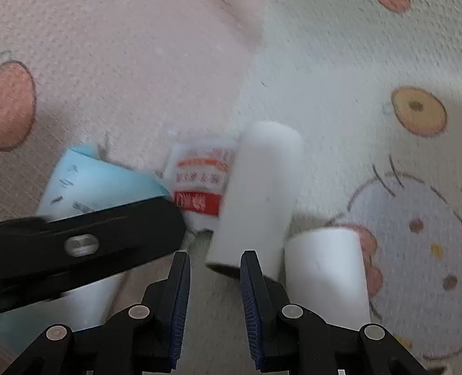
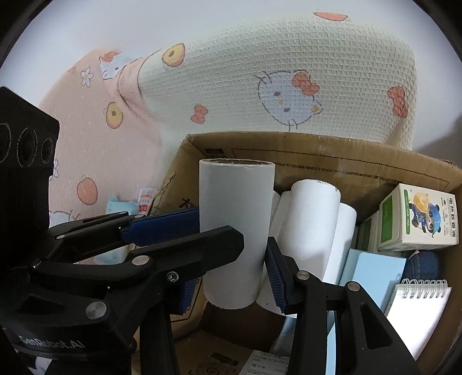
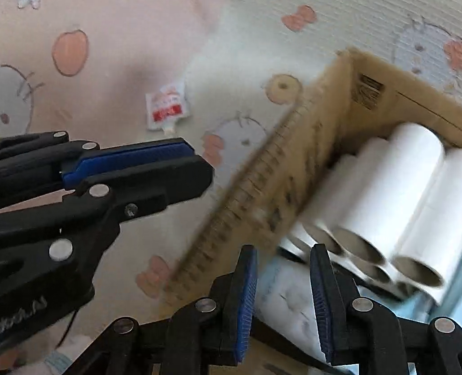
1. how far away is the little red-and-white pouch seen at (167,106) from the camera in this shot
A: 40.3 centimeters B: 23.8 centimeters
A
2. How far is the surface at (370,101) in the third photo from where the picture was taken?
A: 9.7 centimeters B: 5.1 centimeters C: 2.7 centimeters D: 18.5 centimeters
D
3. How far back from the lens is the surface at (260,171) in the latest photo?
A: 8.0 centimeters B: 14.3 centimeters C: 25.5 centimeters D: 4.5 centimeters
B
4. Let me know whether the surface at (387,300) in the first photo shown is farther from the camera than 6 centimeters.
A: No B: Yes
B
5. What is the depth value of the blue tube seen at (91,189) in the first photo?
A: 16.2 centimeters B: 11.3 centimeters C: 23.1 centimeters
A
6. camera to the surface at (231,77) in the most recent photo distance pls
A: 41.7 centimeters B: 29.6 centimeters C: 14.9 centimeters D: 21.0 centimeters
A
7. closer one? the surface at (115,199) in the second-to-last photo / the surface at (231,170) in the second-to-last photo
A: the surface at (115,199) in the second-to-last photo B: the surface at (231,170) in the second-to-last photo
B
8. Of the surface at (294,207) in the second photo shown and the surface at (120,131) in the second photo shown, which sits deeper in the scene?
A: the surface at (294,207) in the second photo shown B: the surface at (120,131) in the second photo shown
B
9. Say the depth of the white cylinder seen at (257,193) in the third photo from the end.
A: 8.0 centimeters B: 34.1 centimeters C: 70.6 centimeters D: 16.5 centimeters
D
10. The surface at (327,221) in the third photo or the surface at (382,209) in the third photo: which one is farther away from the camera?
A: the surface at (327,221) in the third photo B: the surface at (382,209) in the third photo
A
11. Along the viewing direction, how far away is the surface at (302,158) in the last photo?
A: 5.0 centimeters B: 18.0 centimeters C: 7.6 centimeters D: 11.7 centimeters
B
